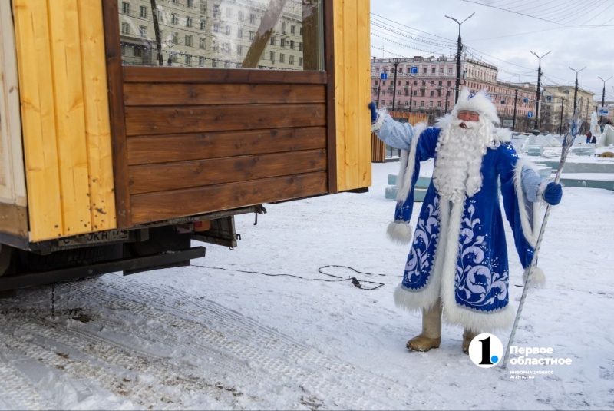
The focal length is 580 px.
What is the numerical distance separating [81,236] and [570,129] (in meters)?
2.85

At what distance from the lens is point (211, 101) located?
3277 mm

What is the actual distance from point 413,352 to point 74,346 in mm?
2259

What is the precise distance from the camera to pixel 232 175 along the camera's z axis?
11.3ft

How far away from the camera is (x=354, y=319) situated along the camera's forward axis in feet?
14.6

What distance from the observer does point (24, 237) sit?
2.77m

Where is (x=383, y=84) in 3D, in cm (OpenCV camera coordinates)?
(982, -1559, 7431)

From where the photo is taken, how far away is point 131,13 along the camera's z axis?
3047mm

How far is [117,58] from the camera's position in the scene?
115 inches

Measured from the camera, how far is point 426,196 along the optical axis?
12.8 feet

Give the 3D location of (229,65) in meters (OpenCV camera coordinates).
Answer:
(-0.45, -0.82, 3.40)

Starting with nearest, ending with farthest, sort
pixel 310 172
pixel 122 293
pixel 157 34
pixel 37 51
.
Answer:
1. pixel 37 51
2. pixel 157 34
3. pixel 310 172
4. pixel 122 293

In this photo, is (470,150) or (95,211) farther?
(470,150)

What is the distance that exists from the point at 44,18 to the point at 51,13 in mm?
44

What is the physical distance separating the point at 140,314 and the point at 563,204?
843 centimetres

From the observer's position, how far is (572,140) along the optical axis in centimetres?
339

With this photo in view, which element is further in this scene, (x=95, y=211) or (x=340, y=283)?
(x=340, y=283)

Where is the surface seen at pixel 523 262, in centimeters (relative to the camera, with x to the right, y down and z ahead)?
(137, 36, 367)

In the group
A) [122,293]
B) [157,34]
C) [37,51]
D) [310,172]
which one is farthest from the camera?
[122,293]

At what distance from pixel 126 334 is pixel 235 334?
0.78 metres

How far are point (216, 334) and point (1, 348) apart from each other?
4.66 ft

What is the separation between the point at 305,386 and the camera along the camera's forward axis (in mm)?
3250

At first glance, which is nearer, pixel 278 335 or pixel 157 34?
pixel 157 34
